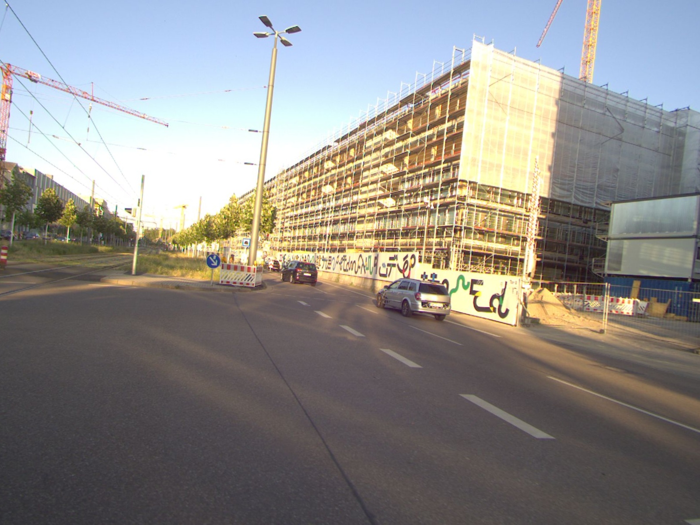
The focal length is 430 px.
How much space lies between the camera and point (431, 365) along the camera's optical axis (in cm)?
786

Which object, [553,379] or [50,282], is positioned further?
[50,282]

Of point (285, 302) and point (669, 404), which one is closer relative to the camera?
point (669, 404)

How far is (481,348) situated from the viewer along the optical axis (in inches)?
440

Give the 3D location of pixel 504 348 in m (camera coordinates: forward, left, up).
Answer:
(11.75, -4.11, -2.23)

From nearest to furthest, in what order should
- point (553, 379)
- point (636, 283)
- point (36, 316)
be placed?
1. point (36, 316)
2. point (553, 379)
3. point (636, 283)

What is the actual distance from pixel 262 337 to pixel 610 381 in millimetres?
7059

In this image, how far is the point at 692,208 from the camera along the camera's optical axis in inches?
1227

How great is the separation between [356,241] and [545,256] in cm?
2406

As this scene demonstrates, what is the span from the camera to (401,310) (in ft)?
65.8

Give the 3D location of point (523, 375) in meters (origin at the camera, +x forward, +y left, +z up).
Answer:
(8.26, -3.24, -2.04)

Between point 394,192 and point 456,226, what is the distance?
11.1 m

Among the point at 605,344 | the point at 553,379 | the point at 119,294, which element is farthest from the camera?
the point at 605,344

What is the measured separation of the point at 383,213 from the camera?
52028 millimetres

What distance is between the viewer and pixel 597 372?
32.5 feet

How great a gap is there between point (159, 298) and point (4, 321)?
19.5ft

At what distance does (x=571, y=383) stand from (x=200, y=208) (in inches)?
2613

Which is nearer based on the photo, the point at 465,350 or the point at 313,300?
the point at 465,350

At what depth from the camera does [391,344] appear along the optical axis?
955cm

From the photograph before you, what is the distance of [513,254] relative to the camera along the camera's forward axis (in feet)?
144

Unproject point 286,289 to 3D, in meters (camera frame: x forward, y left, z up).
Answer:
(23.62, 3.50, -1.44)

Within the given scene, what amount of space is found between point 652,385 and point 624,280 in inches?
1160

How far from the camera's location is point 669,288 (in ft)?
104
